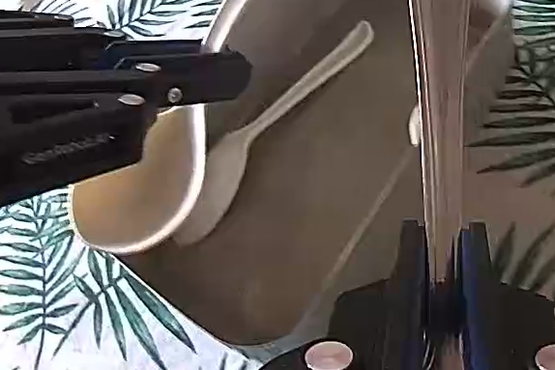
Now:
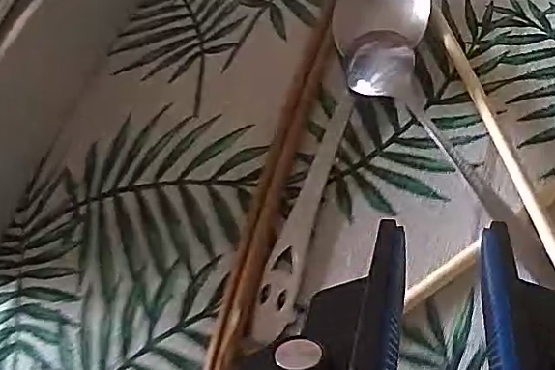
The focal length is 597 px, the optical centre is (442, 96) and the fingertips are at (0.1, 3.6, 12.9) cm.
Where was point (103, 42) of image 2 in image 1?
[470, 134]
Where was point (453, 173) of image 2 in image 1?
out of view
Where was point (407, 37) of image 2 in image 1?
out of view
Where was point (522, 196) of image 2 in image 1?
out of view
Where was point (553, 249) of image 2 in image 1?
out of view
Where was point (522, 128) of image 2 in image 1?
out of view
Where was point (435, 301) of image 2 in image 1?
out of view
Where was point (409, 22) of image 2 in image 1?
out of view
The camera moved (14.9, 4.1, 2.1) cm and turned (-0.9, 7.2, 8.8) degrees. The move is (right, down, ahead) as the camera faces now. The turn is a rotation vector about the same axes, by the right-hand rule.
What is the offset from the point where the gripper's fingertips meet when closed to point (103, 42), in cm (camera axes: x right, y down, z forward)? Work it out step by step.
Match in image 1: (470, 134)
Lens distortion: too large to triangulate
Estimated depth ≈ 26.4 cm
Right of the camera ≈ -17.0 cm
Down from the camera ≈ -2.7 cm
From the fingertips = (right, down, depth) − fingertips = (-17.0, -2.7, 26.4) − (0.1, 3.6, 12.9) = (-17.1, -6.3, 13.5) cm
Between the fingers? no
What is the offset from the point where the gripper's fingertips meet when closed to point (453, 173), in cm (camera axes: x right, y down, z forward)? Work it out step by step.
Match in image 1: out of view, so can't triangulate
Estimated depth ≈ 21.5 cm
Right of the camera = (x − centre x) × depth / focal length = (453 − 442) × 21.5 / 597 = 0.4 cm
Down from the camera = (y − centre y) × depth / focal length = (173 − 96) × 21.5 / 597 = 2.8 cm
From the fingertips = (right, down, depth) − fingertips = (0.4, 2.8, 21.5) − (0.1, 3.6, 12.9) = (0.3, -0.8, 8.6) cm
Between the fingers? no
